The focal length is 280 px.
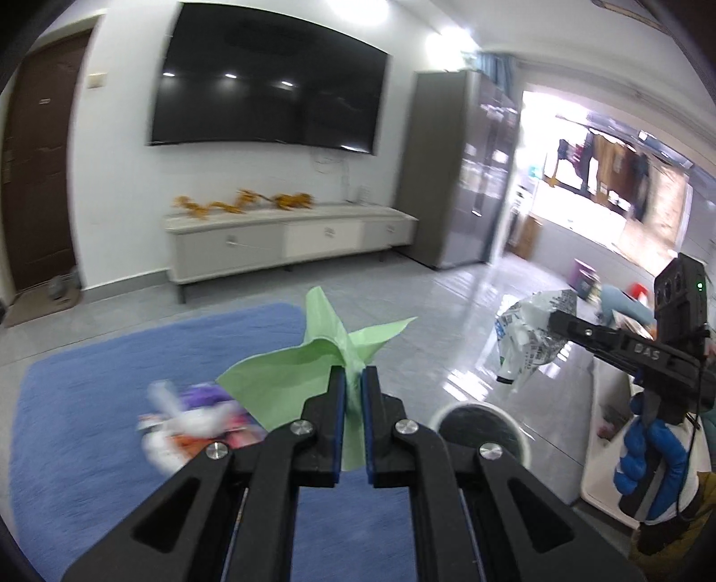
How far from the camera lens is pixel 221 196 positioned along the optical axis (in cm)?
136.4

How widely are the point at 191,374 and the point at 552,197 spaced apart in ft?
14.499

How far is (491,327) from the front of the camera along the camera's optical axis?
5.036 ft

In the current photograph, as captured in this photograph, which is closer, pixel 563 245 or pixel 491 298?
pixel 491 298

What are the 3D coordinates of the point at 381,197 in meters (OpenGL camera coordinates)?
(0.238, 0.885, -2.210)

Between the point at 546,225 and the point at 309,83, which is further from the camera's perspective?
the point at 546,225

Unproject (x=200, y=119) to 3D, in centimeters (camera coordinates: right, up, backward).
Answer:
(-77.7, 92.2, -100.6)

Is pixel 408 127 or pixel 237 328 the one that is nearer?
pixel 237 328

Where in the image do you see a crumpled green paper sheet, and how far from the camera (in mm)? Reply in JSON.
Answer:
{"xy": [309, 363], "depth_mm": 123}

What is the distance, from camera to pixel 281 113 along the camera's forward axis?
127.8 cm

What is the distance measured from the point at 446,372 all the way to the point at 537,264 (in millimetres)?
3217

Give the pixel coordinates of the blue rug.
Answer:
(90, 367)

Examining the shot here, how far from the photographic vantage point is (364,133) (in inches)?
66.76

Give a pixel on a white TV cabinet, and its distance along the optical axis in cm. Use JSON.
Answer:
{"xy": [291, 237], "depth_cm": 150.7}

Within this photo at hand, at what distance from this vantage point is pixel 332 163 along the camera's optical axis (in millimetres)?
1745

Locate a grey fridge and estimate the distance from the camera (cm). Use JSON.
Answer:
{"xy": [452, 166], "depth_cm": 179.4}

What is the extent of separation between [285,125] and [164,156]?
0.714m

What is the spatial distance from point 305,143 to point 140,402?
1654 millimetres

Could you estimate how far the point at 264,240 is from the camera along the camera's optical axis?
4.600 feet

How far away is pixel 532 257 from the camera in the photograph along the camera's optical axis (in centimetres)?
335.9

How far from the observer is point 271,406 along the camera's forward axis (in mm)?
120
